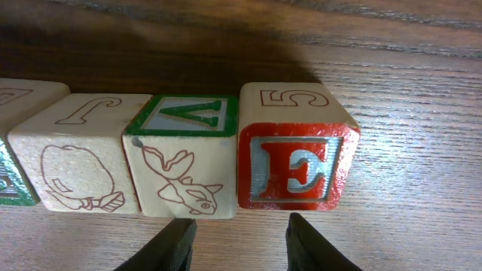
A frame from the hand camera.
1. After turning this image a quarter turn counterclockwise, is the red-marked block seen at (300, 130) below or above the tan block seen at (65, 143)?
above
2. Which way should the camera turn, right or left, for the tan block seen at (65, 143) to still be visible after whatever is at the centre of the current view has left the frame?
left
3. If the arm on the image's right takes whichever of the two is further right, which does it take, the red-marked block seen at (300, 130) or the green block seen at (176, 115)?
the red-marked block
